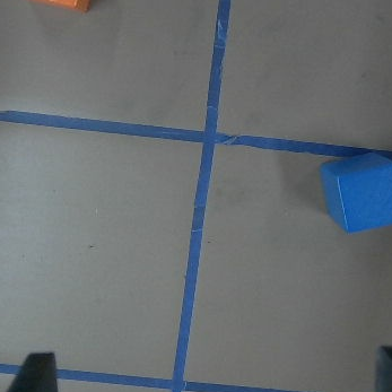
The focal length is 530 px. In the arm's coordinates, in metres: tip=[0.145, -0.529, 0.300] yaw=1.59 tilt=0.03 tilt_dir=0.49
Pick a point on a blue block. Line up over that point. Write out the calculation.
Blue block: at (362, 193)
Where the gripper would land: (184, 190)
Gap right in the image ≈ 0.138 m
Gap up in the image ≈ 0.002 m
Image right, in the arm's axes = (cos(yaw), sin(yaw)) = (cos(1.59), sin(1.59)) = (-0.019, 1.000)
Image up, in the arm's axes = (-sin(yaw), cos(yaw)) = (-1.000, -0.019)
Move = gap right × image right + gap up × image up = 0.138 × (-0.019, 1.000) + 0.002 × (-1.000, -0.019) = (-0.005, 0.138) m
New position = tip + move = (0.145, -0.529) + (-0.005, 0.138) = (0.140, -0.391) m
Distance to move = √((-0.005)² + 0.138²) = 0.138 m
Already lined up (within 0.02 m)? 0.138 ≥ 0.02, so no
